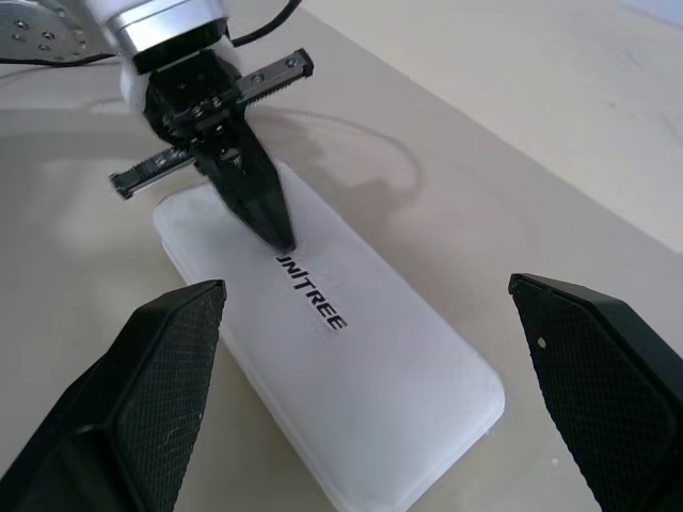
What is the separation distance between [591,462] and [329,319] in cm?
12.8

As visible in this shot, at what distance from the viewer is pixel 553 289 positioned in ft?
0.282

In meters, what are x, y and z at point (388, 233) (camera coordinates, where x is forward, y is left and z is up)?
(0.255, -0.032, 0.014)

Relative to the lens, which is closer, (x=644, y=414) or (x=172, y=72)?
(x=644, y=414)

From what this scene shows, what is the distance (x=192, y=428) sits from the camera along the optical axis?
80 mm

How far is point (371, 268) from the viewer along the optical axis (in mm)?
211

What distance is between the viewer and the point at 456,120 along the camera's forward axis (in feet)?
1.141

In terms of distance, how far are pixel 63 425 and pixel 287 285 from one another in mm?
146

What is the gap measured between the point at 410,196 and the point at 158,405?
0.234 meters

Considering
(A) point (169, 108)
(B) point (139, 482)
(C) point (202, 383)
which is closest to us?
(B) point (139, 482)

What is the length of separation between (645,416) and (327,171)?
0.249 metres

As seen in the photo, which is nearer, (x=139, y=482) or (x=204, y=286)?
(x=139, y=482)

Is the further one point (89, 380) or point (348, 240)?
point (348, 240)

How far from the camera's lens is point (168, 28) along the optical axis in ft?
0.576

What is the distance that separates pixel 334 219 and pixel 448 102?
0.656 ft

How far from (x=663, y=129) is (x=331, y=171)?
299mm

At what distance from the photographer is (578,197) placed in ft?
0.971

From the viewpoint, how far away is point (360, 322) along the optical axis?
0.189m

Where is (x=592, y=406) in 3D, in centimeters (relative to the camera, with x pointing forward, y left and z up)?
(7.1, -4.4, -2.6)

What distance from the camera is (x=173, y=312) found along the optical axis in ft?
0.245

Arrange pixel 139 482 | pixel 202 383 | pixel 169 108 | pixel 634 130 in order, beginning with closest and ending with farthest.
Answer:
1. pixel 139 482
2. pixel 202 383
3. pixel 169 108
4. pixel 634 130

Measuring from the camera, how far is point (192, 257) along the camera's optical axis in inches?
8.44

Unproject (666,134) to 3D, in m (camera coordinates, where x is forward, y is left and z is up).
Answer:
(0.353, -0.281, 0.103)
